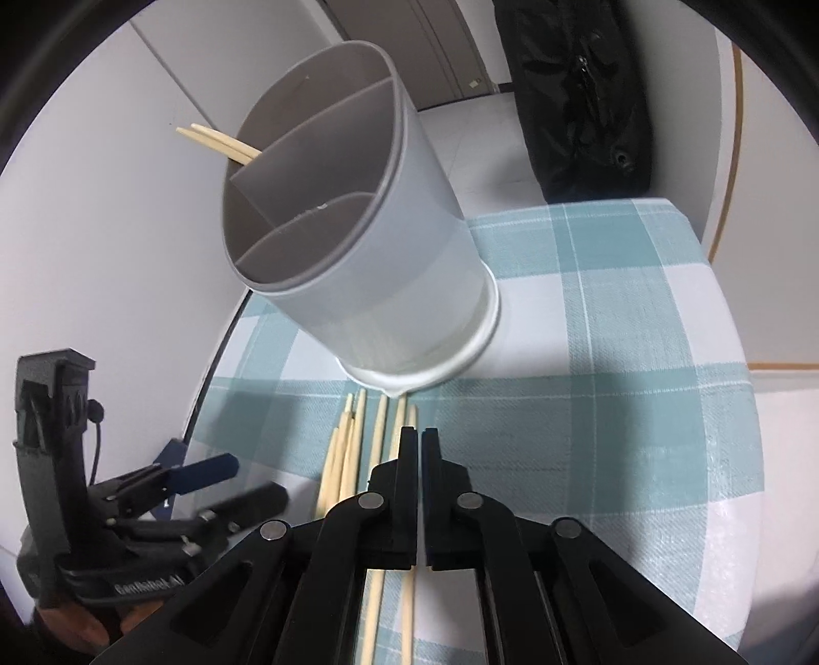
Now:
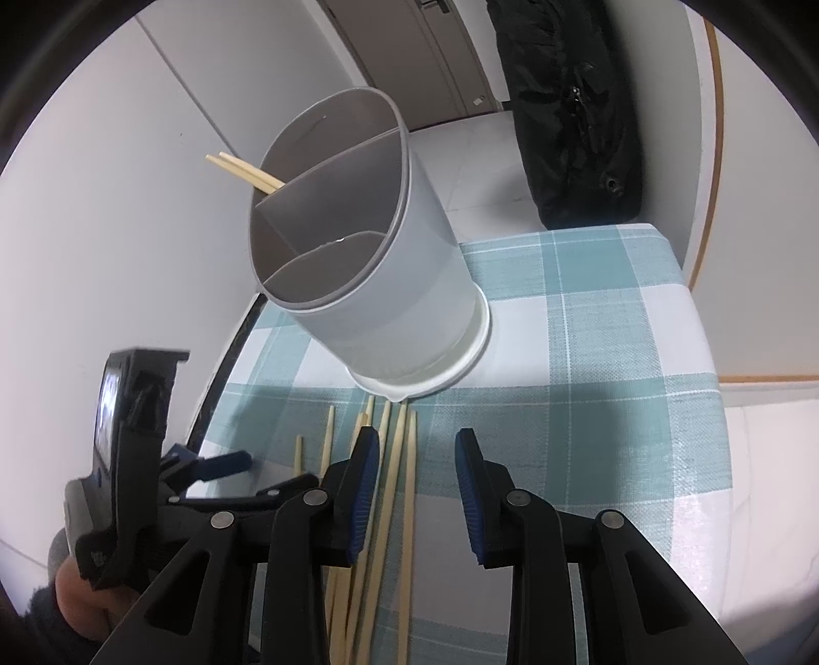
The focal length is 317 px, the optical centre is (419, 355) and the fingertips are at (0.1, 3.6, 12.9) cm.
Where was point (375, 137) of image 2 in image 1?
[364, 89]
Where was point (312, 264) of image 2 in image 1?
[290, 237]
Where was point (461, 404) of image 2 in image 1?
[469, 397]
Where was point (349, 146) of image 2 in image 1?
[335, 101]
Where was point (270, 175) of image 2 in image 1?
[247, 144]
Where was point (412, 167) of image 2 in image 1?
[407, 120]
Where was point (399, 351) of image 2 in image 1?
[394, 337]
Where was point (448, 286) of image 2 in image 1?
[450, 261]
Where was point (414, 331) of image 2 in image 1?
[412, 313]
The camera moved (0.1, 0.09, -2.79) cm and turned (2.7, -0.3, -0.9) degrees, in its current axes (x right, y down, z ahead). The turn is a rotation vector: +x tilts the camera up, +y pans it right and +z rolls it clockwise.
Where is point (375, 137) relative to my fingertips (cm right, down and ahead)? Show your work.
In image 1: (364, 89)
Lens distortion: too large to triangulate
Depth by eye ≈ 13.0 cm
Right of the camera ≈ -2.2 cm
Down from the camera ≈ -10.9 cm
Offset = (right, down, depth) - fingertips = (-2.2, -10.9, 13.0) - (0.1, 3.6, 12.9) = (-2.3, -14.5, 0.1) cm
Would the fingertips close on that exact spot? no
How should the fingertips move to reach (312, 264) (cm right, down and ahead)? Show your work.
In image 1: (290, 237)
Lens distortion: too large to triangulate
Depth by eye ≈ 15.3 cm
Right of the camera ≈ -5.5 cm
Down from the camera ≈ -4.7 cm
Offset = (right, down, depth) - fingertips = (-5.5, -4.7, 15.3) - (0.1, 3.6, 12.9) = (-5.6, -8.3, 2.4) cm
Would the fingertips close on that exact spot? no
